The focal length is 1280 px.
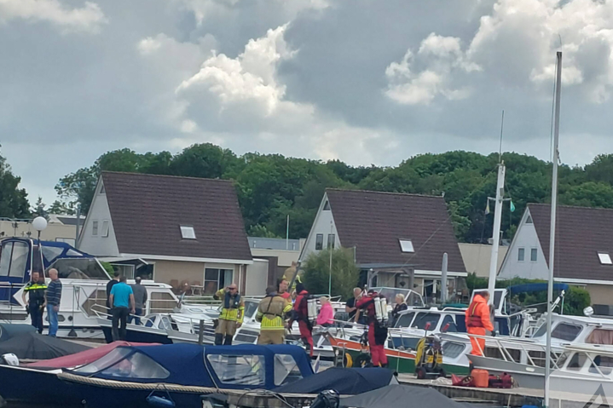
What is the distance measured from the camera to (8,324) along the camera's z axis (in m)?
30.1

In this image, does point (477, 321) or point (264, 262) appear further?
point (264, 262)

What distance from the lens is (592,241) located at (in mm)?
68385

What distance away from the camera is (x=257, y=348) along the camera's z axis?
23475mm

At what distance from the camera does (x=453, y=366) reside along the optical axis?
28535 millimetres

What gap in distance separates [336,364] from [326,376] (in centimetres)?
540

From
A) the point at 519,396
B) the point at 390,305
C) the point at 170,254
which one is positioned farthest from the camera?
the point at 170,254

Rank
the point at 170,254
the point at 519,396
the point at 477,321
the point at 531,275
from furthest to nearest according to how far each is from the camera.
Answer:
1. the point at 531,275
2. the point at 170,254
3. the point at 477,321
4. the point at 519,396

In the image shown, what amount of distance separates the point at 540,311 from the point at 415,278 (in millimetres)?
16048

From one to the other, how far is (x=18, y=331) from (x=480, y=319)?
34.1ft

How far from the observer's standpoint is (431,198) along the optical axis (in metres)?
69.3

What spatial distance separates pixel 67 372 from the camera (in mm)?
24151

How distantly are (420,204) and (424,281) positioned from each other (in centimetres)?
559

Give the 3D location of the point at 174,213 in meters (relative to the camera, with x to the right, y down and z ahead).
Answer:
(-6.37, 0.45, 61.80)

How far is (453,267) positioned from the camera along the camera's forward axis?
2522 inches

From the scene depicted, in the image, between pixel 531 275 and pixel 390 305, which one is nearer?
pixel 390 305

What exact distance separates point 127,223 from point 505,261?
24252 millimetres

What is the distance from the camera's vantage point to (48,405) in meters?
25.1

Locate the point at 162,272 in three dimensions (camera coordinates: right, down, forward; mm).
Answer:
(-6724, 3183, 59806)

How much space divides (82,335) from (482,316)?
530 inches

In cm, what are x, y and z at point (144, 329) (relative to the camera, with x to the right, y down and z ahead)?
(-433, 335, 3421)

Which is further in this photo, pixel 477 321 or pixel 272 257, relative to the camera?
pixel 272 257

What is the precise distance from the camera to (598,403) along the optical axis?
21.3 metres
